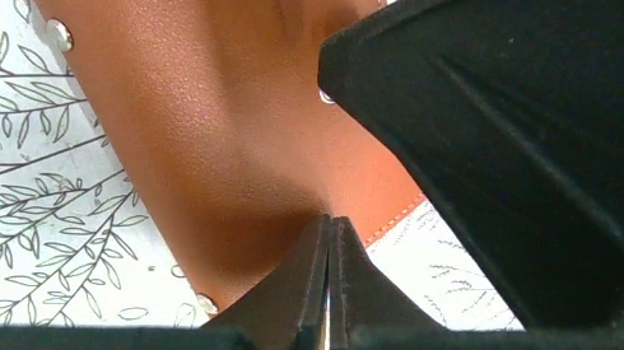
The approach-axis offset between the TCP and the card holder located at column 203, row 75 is 8 mm.
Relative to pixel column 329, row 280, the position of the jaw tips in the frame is higher.
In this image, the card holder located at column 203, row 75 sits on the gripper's left.
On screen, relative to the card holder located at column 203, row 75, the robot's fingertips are lower.
